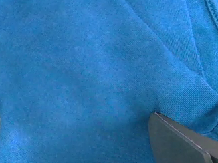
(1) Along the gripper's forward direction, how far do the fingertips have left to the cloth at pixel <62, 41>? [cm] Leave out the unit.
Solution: 2.8
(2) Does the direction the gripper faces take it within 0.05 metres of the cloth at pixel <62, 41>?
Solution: yes
